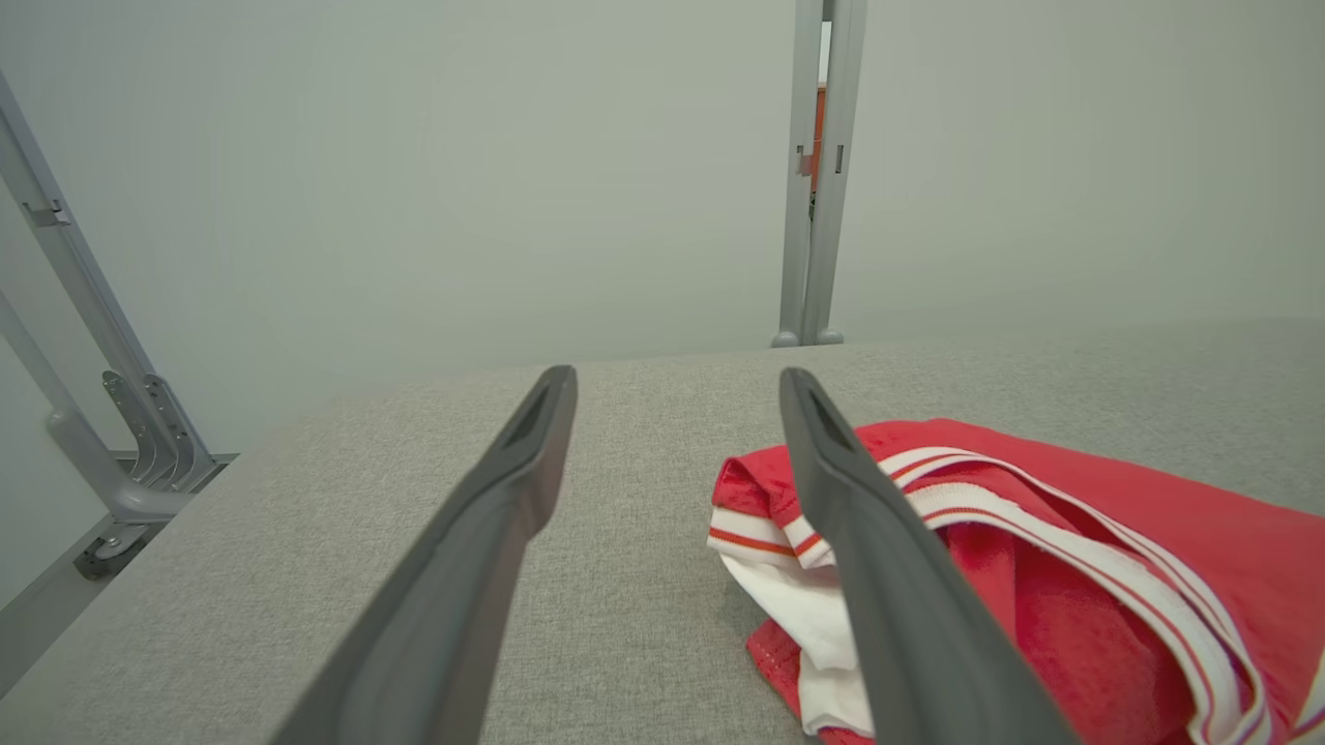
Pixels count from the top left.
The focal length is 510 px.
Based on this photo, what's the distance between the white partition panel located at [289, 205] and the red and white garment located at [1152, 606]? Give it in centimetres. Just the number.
85

